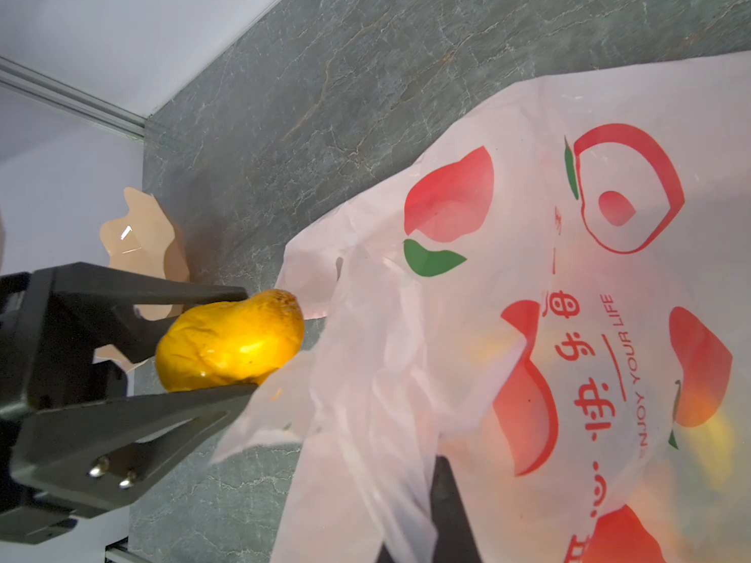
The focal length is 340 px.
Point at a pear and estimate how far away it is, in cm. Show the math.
Pixel: (230, 339)
Opposite edges: (221, 302), (239, 383)
Span in pixels = √((239 - 221)² + (383 - 302)²) = 83 px
Physical span ≈ 3.9 cm
Distance from the camera = focal length · physical span / span in pixels = 340 · 3.9 / 83 = 16.0 cm
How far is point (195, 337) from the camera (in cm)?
16.2
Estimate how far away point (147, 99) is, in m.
0.634
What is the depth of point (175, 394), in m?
0.146
